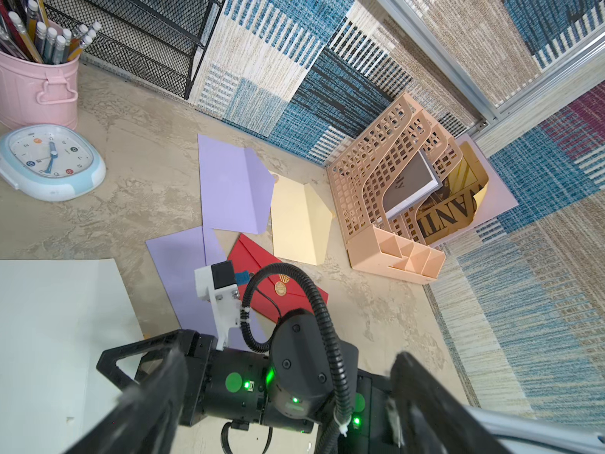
| finger alignment to the clock located at (48, 163) | Left 30.6 cm, then up 0.4 cm. |
| end effector tip to the red envelope located at (250, 257) distance | 37.2 cm. |
| estimated depth of the clock located at (48, 163) | 31.9 cm. |
